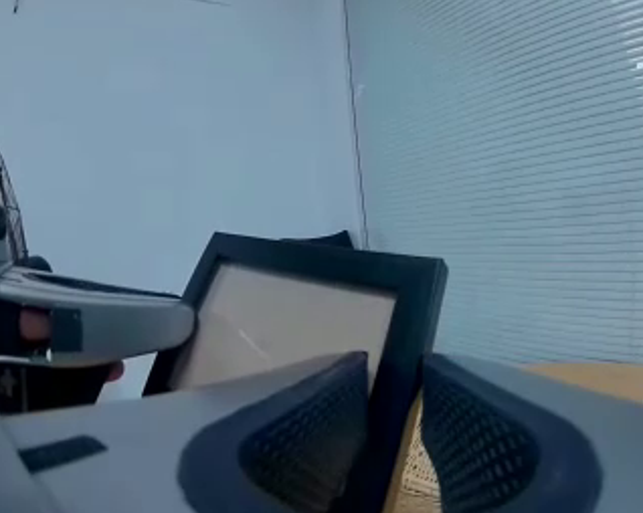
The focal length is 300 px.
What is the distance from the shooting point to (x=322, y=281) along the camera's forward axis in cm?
13.9

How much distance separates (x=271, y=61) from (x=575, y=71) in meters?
1.172

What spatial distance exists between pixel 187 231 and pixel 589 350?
1.266 metres

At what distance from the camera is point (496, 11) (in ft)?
1.780

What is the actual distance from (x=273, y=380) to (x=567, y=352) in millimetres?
797

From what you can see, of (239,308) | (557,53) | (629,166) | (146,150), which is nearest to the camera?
(239,308)

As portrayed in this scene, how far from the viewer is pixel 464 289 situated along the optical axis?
0.827m

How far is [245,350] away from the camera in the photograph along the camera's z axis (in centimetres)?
14.4

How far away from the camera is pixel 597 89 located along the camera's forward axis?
0.403m

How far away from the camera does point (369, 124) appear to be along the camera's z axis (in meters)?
1.054

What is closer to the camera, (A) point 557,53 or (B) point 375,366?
(B) point 375,366

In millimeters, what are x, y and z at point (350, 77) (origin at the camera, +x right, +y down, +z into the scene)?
(91, -713, 1096)

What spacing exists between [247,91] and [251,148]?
0.786ft

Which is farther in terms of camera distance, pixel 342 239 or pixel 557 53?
pixel 342 239

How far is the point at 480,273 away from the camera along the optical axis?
76.8 centimetres

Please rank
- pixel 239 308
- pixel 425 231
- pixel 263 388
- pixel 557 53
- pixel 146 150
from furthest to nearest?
pixel 146 150 > pixel 425 231 > pixel 557 53 > pixel 239 308 > pixel 263 388

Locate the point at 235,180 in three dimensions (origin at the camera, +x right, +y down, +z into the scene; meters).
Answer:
(-0.336, -0.280, 1.169)

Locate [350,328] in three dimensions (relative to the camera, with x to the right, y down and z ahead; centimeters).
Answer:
(1.1, 3.0, 12.7)

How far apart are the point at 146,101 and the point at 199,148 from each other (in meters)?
0.258

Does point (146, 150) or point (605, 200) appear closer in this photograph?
point (605, 200)

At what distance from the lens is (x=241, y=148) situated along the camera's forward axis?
116.7 centimetres

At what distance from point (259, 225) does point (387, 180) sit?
0.527m

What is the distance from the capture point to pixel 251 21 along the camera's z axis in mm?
1125
